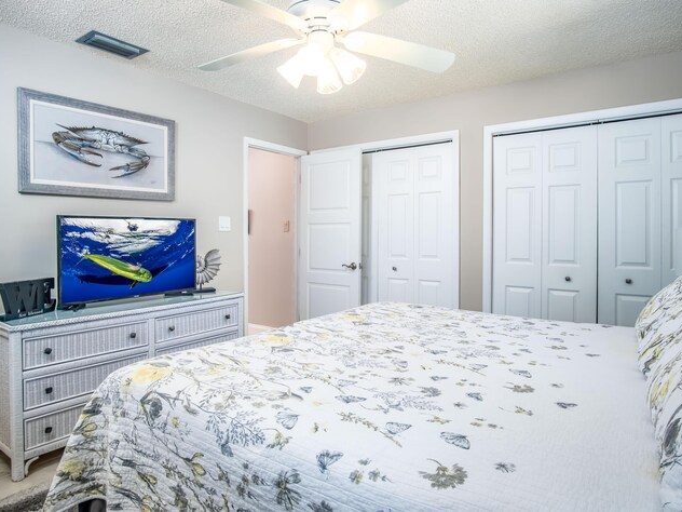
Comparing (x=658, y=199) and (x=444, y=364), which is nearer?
(x=444, y=364)

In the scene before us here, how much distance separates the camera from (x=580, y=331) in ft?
6.49

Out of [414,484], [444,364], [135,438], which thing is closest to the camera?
[414,484]

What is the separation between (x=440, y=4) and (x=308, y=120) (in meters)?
2.41

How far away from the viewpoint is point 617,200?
3.04 m

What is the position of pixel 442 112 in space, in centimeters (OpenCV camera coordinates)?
(90, -126, 373)

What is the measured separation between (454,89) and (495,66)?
0.52 m

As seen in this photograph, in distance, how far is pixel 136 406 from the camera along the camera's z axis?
48.2 inches

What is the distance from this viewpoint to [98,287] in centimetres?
264

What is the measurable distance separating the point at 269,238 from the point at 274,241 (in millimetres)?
92

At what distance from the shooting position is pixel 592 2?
7.23 feet

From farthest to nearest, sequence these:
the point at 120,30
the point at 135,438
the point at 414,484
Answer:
the point at 120,30
the point at 135,438
the point at 414,484

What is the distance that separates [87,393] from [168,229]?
1.19 meters

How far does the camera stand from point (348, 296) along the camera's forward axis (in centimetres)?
414

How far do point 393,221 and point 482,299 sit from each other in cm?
109

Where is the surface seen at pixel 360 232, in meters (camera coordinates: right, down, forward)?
(0.19, -0.23, 4.10)

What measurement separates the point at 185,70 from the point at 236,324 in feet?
6.33

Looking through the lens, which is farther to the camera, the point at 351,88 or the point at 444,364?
the point at 351,88

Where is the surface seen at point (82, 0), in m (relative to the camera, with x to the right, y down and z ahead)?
(-1.33, -1.32, 2.18)

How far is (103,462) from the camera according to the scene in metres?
1.32

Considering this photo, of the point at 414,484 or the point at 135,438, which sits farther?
the point at 135,438

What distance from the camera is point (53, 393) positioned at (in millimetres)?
2205

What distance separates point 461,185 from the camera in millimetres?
3662
